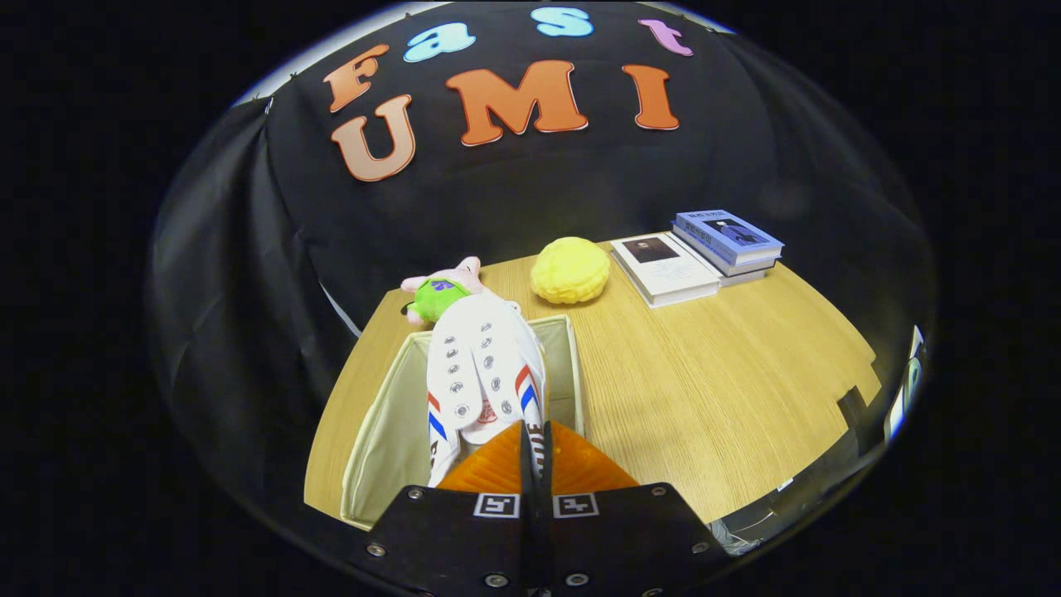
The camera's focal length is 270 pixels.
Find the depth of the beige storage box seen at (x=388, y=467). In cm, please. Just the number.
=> 19.0
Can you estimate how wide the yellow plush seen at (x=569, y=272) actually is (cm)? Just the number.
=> 14.5
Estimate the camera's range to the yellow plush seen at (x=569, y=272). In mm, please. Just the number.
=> 475
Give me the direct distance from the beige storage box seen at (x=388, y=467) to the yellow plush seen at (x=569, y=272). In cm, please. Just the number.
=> 42.9
